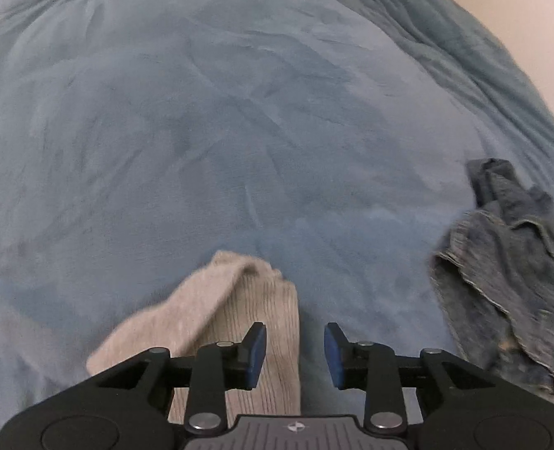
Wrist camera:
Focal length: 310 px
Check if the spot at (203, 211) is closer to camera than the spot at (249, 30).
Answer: yes
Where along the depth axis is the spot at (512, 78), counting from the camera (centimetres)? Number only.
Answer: 57.7
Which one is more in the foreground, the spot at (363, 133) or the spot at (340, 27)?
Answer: spot at (363, 133)
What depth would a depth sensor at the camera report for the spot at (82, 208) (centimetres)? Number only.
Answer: 21.8
